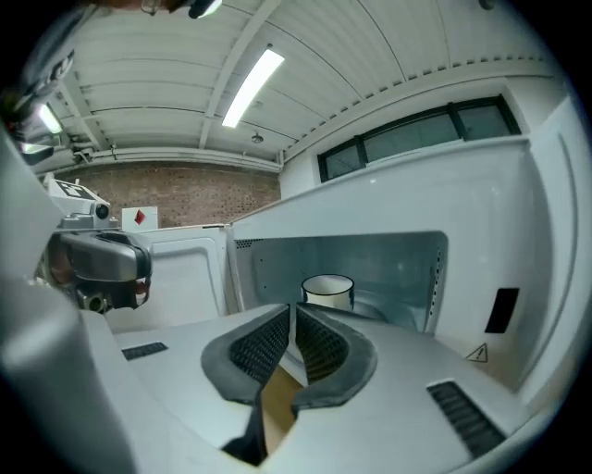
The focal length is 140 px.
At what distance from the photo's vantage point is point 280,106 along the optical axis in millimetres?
1731

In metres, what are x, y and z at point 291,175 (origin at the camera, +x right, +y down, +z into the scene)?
(-0.052, -1.480, 3.257)

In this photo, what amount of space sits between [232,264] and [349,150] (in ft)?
10.283

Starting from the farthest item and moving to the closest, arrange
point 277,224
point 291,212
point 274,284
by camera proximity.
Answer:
point 274,284 > point 277,224 > point 291,212

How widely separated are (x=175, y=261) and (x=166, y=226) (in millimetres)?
2778

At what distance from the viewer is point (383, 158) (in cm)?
202.2

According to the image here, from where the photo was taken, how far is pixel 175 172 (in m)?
2.075

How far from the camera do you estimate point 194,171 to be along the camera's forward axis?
2320 millimetres

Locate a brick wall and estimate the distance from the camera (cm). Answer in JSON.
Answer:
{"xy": [177, 198], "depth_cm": 213.4}

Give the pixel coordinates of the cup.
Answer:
(327, 291)

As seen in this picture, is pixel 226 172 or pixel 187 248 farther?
pixel 226 172

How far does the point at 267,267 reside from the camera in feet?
1.042

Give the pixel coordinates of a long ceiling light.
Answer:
[252,83]

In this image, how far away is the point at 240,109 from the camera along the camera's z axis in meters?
1.337

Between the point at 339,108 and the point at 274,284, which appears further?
the point at 339,108

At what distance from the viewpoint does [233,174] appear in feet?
9.337

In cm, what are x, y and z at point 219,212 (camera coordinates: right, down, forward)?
(-153.4, -48.7, 267.5)

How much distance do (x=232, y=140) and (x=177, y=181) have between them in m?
1.376

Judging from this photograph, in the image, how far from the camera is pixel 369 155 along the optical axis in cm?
222.4

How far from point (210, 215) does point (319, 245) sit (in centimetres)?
280.7
